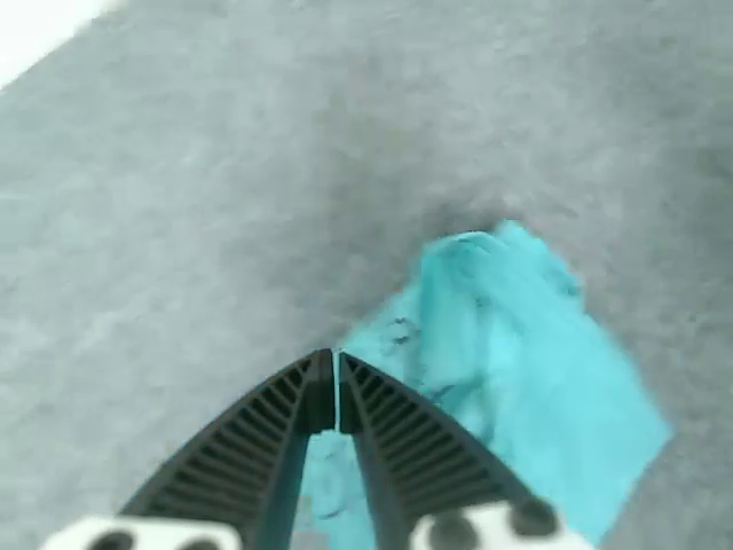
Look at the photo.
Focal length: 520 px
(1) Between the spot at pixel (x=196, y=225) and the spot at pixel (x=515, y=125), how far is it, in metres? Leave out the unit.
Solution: 0.188
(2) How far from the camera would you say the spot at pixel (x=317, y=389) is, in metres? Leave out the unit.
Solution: 0.121
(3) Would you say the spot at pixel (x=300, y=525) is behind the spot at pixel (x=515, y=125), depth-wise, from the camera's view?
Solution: no
